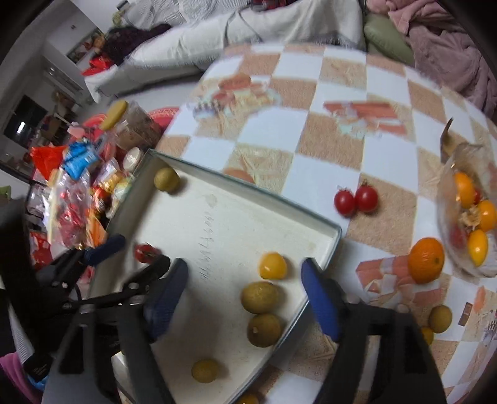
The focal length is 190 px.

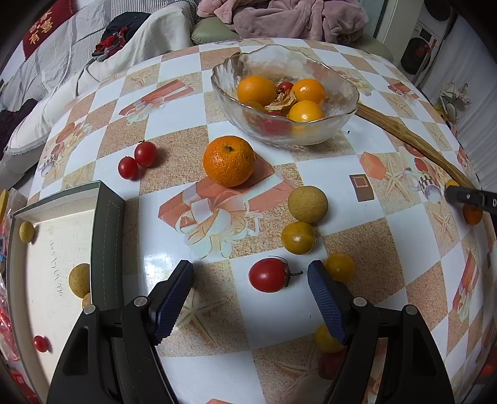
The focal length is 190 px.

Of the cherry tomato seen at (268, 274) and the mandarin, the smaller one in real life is the cherry tomato.
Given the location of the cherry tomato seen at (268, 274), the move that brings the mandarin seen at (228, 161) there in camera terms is 1in right, 3in down and 1in back.
